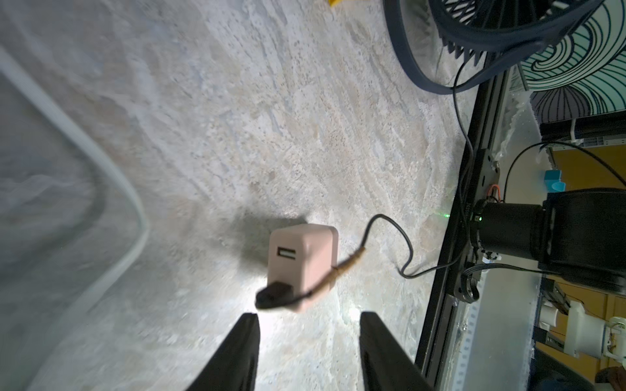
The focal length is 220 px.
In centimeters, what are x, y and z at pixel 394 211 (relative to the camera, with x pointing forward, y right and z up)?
(22.1, 8.6, -1.4)

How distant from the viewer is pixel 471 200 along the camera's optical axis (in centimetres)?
29.0

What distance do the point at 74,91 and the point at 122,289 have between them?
0.088m

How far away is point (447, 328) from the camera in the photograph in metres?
0.287

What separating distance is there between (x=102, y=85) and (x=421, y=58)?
0.263 metres

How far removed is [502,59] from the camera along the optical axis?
17.6 centimetres

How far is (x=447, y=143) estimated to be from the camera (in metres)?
0.269

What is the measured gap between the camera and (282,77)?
0.149 meters

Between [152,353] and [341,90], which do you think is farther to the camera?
[341,90]

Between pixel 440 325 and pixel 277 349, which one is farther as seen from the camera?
pixel 440 325

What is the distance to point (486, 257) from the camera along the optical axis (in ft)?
1.104

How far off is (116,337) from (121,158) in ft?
0.271

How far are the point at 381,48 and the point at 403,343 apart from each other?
281 mm

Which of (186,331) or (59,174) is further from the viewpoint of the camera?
(186,331)

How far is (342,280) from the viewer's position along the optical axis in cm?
18.8

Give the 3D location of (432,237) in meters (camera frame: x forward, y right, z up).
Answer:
(0.260, 0.146, -0.045)

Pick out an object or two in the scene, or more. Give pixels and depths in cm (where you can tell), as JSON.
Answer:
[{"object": "pink adapter", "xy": [301, 261], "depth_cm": 11.9}, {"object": "dark blue fan", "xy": [480, 34], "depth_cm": 17.2}, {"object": "black cable", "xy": [410, 246]}]

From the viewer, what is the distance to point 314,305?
0.566 feet
